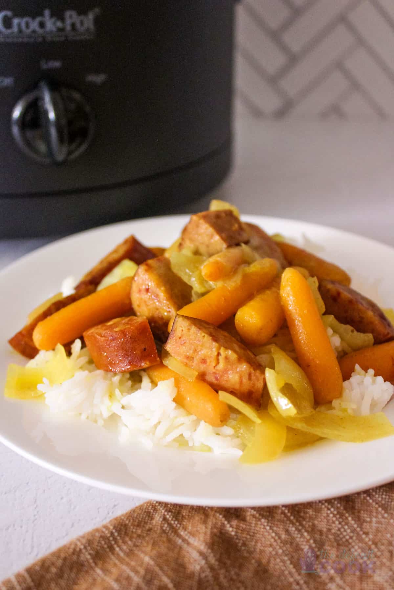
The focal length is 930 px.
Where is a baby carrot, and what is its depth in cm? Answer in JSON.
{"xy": [310, 337], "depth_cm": 39.5}
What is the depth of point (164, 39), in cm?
48.4
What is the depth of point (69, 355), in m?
0.430
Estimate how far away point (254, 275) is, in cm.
41.6
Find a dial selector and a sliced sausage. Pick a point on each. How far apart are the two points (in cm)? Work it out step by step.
Dial selector: at (53, 123), depth ≈ 47.2 cm
Sliced sausage: at (217, 358), depth ≈ 37.9 cm
Offset in the image plane ≈ 13.9 cm
Depth offset = 47.2 - 37.9 = 9.3 cm
Straight-line distance = √(offset in the image plane² + depth offset²) = √(13.9² + 9.3²) = 16.7 cm
